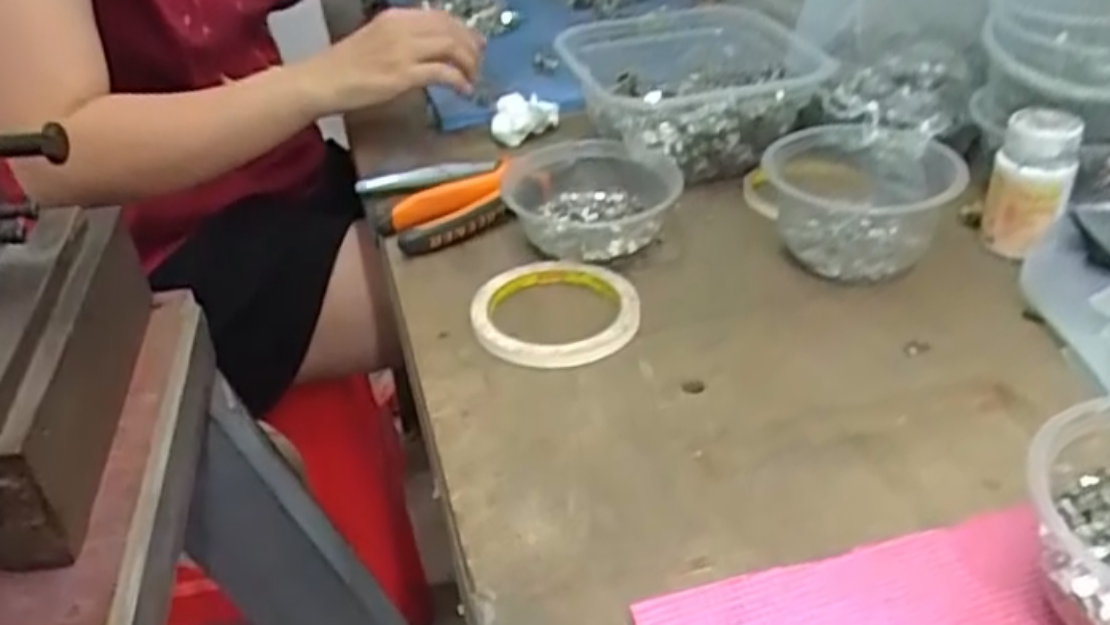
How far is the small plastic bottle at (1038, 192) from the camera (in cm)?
58.7
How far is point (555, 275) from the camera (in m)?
0.56
